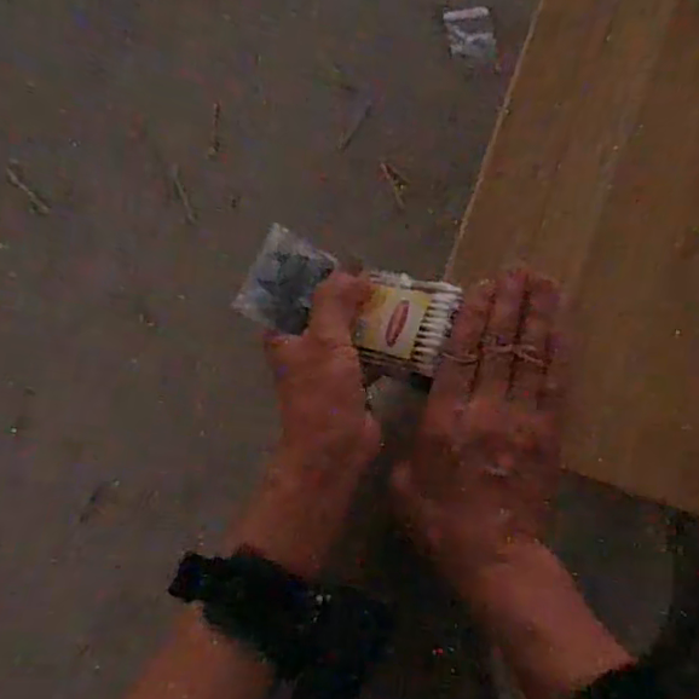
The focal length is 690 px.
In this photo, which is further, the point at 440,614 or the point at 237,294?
the point at 237,294

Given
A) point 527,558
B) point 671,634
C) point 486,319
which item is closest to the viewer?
point 671,634

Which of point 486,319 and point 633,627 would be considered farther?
point 486,319

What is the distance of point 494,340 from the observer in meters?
0.389

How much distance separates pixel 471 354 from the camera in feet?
1.270

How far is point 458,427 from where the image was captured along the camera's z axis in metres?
0.377

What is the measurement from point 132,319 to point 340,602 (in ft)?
0.585

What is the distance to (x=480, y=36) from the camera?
429 millimetres

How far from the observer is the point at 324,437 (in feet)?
1.228

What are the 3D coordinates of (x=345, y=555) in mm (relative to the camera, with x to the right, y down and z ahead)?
(-1, 109, 361)

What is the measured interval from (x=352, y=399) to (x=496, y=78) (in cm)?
22.5

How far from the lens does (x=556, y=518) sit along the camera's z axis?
35.6 centimetres

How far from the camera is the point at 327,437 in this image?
374mm

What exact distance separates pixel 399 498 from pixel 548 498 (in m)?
0.080

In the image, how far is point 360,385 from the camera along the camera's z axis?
0.386 metres

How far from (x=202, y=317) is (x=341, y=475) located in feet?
0.370

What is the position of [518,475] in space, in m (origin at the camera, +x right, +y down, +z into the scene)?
(0.093, 0.069, 0.366)

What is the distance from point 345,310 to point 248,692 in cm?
20.5

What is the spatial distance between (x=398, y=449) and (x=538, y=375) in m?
0.090

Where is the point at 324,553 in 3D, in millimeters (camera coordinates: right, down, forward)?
(-11, 107, 359)

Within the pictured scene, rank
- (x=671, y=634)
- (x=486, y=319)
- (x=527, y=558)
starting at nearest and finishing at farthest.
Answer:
(x=671, y=634), (x=527, y=558), (x=486, y=319)

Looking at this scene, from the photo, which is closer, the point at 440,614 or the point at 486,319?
the point at 440,614

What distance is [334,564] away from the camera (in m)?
0.359
